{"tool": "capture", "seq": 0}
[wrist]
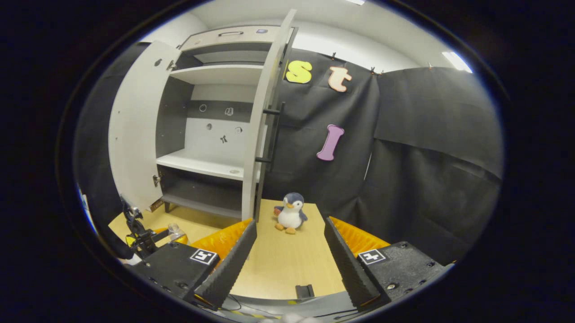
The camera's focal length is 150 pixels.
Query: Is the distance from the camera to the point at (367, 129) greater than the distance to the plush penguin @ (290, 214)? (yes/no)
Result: Yes.
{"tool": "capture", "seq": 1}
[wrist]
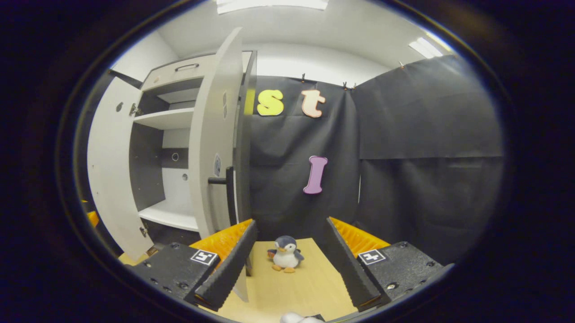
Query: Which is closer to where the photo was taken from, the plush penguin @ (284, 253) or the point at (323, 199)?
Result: The plush penguin @ (284, 253).
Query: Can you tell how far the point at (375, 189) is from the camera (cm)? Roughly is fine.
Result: ~86 cm.
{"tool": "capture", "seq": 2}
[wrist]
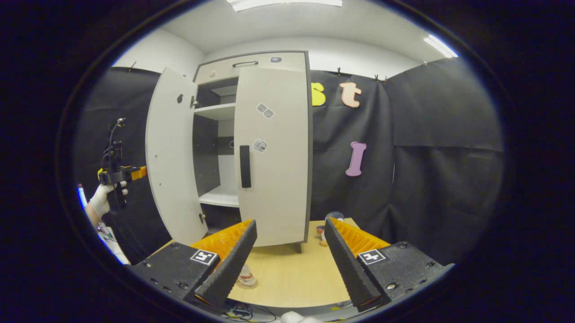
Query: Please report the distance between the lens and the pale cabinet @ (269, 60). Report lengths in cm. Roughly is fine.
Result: ~44 cm.
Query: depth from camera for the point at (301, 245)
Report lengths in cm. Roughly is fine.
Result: ~74 cm.
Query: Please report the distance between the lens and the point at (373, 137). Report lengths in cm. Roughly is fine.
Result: ~99 cm.
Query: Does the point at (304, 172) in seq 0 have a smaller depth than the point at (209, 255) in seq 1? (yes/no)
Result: No.
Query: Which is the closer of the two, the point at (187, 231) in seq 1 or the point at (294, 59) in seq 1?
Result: The point at (187, 231) in seq 1.
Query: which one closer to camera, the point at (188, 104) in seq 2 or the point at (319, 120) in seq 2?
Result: The point at (188, 104) in seq 2.
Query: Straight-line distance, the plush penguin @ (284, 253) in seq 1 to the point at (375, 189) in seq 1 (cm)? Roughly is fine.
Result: ~76 cm.
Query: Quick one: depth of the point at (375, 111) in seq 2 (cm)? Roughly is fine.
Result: ~95 cm.
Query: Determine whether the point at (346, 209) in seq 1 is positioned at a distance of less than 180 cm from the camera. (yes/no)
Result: Yes.
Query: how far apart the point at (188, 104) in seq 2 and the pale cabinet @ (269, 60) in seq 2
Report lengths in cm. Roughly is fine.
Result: ~39 cm.
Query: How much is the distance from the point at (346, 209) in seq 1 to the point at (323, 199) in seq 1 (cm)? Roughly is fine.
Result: ~24 cm.
